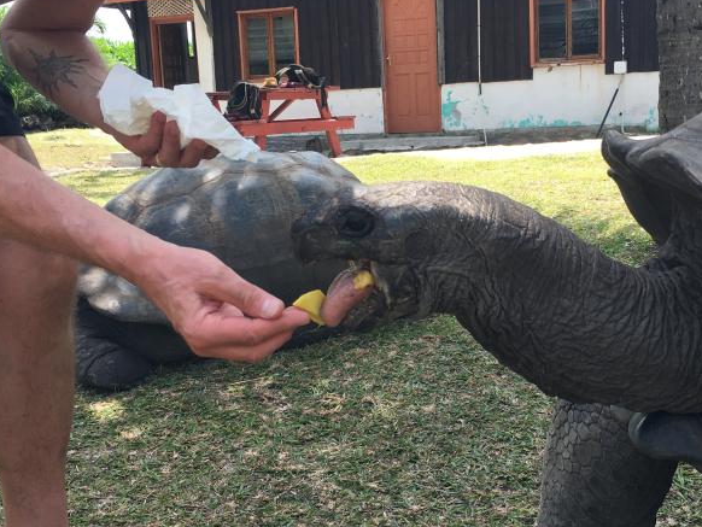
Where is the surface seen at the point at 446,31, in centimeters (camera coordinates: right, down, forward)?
(133, -319, 1295)

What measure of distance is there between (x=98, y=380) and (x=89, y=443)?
45 centimetres

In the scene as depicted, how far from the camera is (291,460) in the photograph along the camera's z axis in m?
2.53

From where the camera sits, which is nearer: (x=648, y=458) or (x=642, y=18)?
(x=648, y=458)

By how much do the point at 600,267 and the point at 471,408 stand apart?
1.46 m

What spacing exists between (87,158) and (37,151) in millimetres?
859

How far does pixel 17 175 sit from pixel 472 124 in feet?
39.4

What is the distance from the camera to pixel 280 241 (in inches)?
142

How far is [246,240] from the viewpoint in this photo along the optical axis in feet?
11.6

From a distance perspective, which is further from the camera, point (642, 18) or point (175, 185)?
point (642, 18)

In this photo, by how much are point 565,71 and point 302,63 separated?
3826 mm

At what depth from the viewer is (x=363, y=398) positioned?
295cm

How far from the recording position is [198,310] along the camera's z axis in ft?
3.89

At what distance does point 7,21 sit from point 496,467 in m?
1.55

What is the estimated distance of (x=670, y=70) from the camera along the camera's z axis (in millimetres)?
4192

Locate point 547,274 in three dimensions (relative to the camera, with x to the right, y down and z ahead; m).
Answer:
(0.29, 0.02, 1.36)

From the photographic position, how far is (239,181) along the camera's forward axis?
3.70 meters

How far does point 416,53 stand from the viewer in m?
13.2

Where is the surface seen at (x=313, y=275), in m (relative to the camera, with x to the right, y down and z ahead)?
(-0.15, 0.05, 3.70)

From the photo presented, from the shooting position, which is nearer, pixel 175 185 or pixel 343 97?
pixel 175 185

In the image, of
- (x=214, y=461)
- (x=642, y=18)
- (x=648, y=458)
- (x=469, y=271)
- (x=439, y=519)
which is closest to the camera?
(x=469, y=271)

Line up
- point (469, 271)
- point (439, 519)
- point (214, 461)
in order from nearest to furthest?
point (469, 271) < point (439, 519) < point (214, 461)

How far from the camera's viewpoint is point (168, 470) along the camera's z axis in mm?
2520
